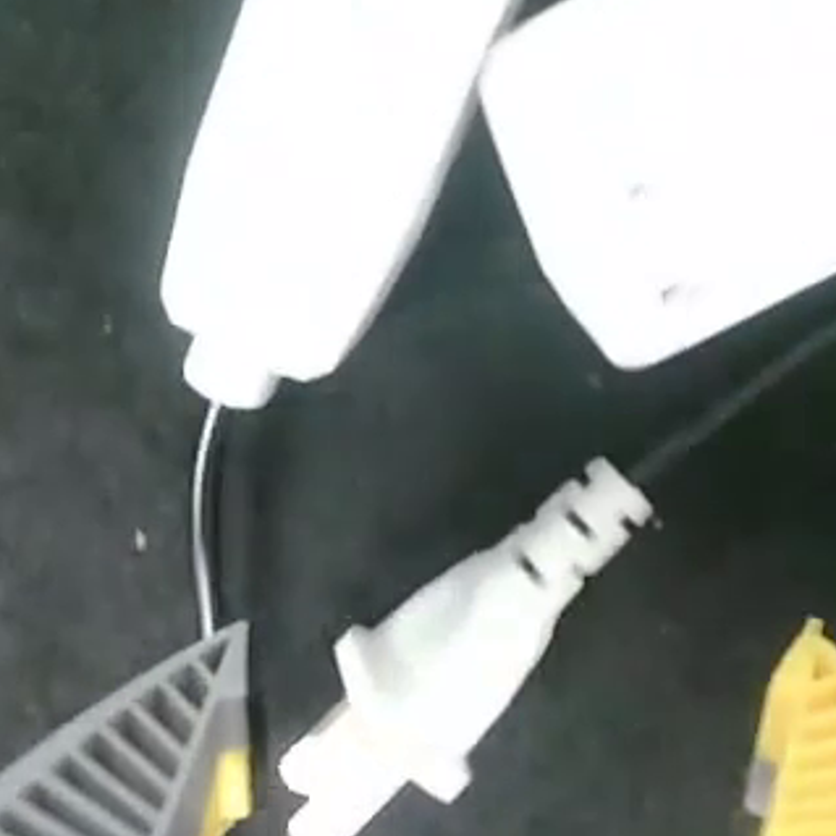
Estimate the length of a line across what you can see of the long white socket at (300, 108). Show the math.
Actual size ≈ 2.3 cm
Opposite edges: (215, 79), (450, 160)
Size in pixels = √((450 - 215)² + (160 - 79)²) = 249 px
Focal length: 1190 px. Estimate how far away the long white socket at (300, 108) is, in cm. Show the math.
Depth = focal length × actual size / size in pixels = 1190 × 2.3 / 249 = 11.0 cm
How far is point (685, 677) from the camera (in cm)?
13.9
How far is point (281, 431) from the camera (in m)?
0.141
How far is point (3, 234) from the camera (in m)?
0.142
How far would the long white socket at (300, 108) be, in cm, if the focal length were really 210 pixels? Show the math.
Depth = focal length × actual size / size in pixels = 210 × 2.3 / 249 = 1.9 cm
